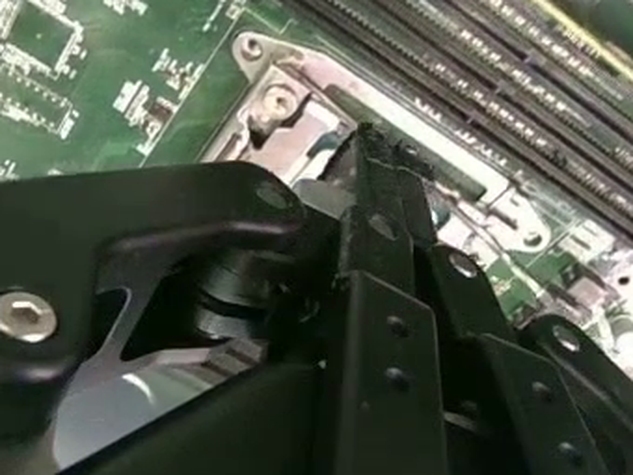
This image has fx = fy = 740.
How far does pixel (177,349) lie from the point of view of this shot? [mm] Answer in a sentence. The z-distance from the camera to pixel (177,349) is 106 mm.
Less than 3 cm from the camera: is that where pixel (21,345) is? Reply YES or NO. NO
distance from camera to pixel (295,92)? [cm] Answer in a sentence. The depth of pixel (295,92) is 18.2 cm.
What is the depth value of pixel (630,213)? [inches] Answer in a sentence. Pixel (630,213) sits 7.9 in from the camera.
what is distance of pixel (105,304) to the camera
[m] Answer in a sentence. Pixel (105,304) is at a depth of 0.093 m.
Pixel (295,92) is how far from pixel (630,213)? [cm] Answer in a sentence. In the real scene, pixel (630,213) and pixel (295,92) are separated by 9.7 cm, point to point.
